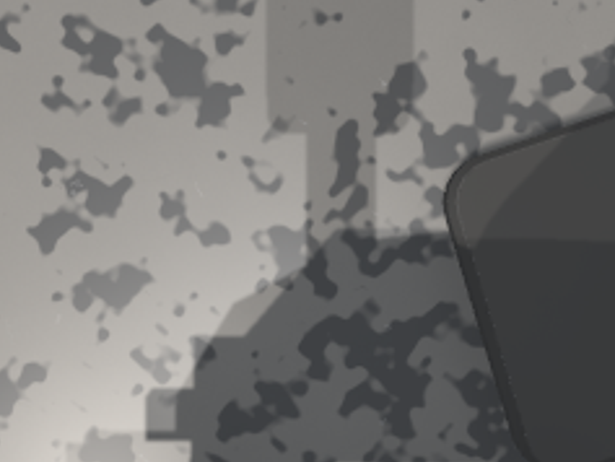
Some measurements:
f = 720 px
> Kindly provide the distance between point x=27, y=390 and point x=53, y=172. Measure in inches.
approx. 1.9 in
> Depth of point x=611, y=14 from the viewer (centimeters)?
approx. 15.7 cm
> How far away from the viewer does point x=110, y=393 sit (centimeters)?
approx. 15.9 cm
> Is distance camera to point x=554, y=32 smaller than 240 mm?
yes
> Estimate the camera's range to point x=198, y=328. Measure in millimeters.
approx. 158 mm
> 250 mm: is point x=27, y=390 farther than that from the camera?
no
